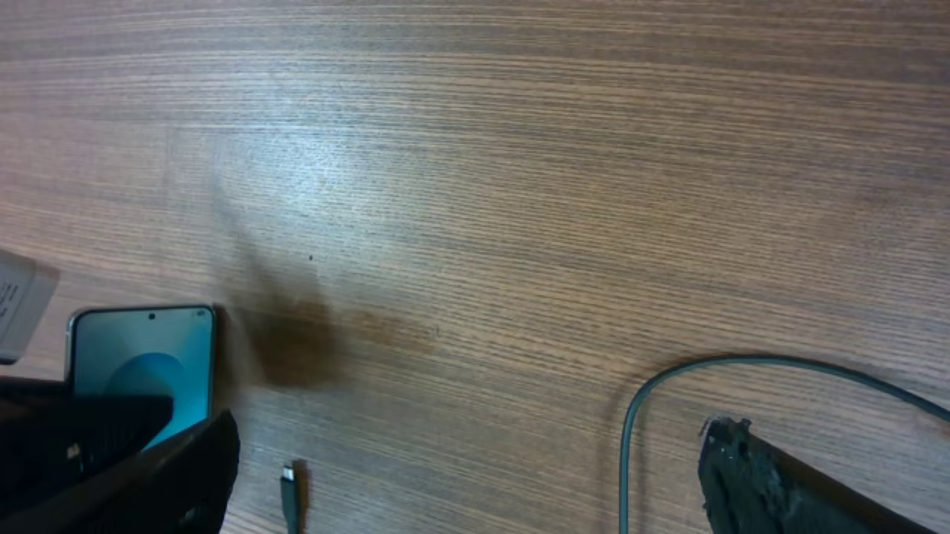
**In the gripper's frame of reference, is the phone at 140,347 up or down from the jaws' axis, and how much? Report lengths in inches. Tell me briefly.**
It's 2.7 inches down.

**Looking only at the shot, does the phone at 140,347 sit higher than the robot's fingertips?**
Yes.

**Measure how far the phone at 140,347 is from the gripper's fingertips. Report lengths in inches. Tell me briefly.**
I'd put it at 8.8 inches.

